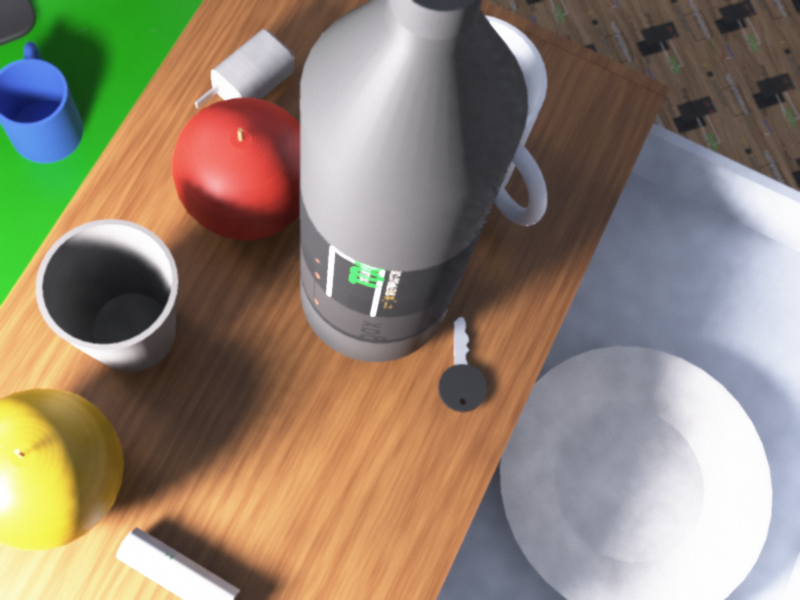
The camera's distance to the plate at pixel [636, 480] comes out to 67.7 cm.
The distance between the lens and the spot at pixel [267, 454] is 58.7 cm.
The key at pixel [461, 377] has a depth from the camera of 60.7 cm.
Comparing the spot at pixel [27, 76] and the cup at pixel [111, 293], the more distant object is the spot at pixel [27, 76].
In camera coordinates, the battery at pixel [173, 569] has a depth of 54.6 cm.
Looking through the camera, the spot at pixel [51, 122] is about 100.8 cm away.
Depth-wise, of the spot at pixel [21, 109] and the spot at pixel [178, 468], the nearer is the spot at pixel [178, 468].
